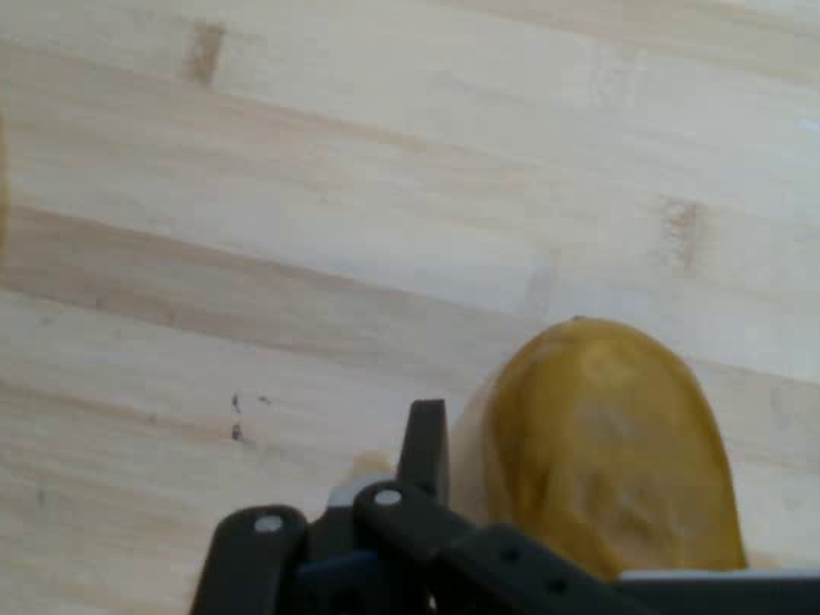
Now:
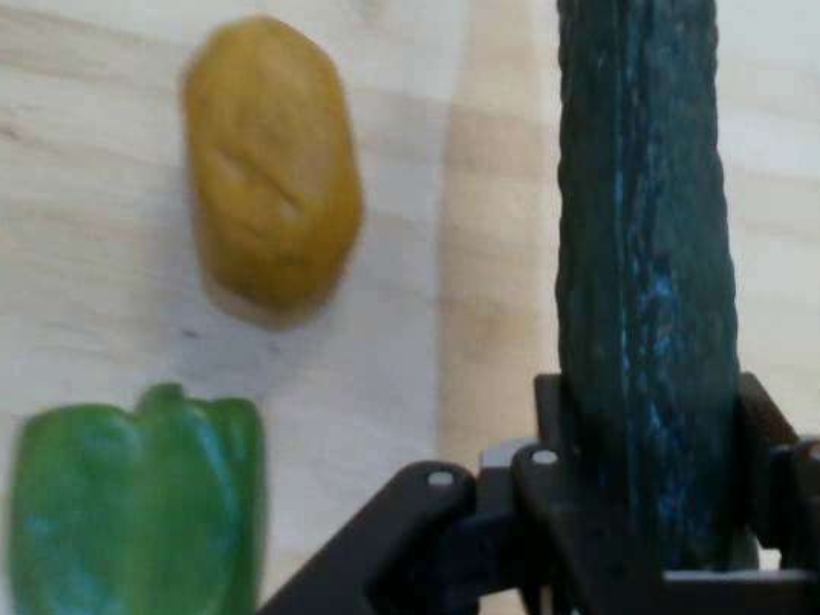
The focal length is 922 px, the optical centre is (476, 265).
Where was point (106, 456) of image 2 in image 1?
out of view
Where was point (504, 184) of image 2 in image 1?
out of view
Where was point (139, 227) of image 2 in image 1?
hidden
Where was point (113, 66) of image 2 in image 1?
[371, 334]
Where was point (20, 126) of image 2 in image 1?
[256, 425]
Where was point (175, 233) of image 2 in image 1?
hidden
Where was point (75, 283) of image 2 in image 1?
out of view
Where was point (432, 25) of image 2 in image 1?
[770, 264]
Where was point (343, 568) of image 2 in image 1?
on the gripper
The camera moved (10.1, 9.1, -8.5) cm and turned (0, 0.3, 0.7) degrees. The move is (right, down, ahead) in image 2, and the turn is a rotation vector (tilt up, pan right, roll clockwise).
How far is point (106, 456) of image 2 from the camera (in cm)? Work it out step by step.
Same point in image 1: out of view, so can't triangulate
Estimated depth ≈ 24.0 cm
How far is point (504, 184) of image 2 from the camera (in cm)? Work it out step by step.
Same point in image 1: out of view, so can't triangulate
Estimated depth ≈ 33.9 cm
